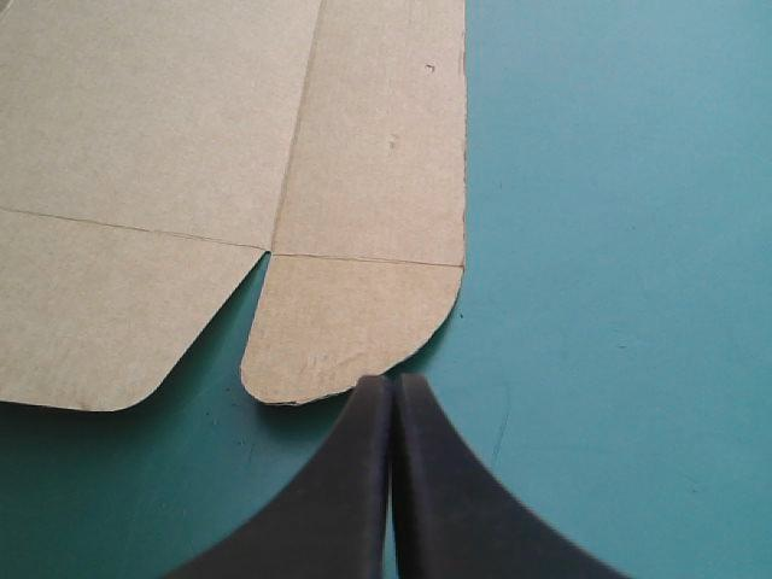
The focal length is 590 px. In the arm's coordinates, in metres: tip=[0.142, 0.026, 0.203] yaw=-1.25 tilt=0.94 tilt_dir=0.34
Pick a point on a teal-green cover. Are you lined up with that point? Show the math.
Teal-green cover: pixel (604, 240)
Where the gripper would land if it went straight down: (392, 525)
Offset right in the image ≈ 0.101 m
Offset up in the image ≈ 0.128 m
Image right, in the arm's axes = (cos(yaw), sin(yaw)) = (cos(-1.25), sin(-1.25)) = (0.315, -0.949)
Image up, in the arm's axes = (-sin(yaw), cos(yaw)) = (0.949, 0.315)
Move = offset right · image right + offset up · image up = 0.101 · (0.315, -0.949) + 0.128 · (0.949, 0.315) = (0.153, -0.056) m
New position = tip + move = (0.142, 0.026) + (0.153, -0.056) = (0.295, -0.030) m
Distance to move = √(0.153² + (-0.056)²) = 0.163 m
Lined up (within 0.02 m)? 0.163 ≥ 0.02, so no
